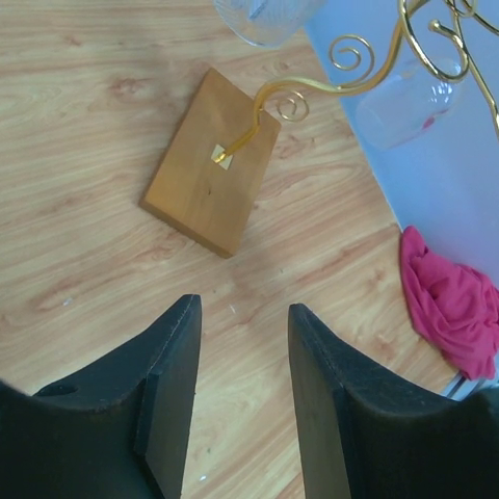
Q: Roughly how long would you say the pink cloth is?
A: 22 cm.
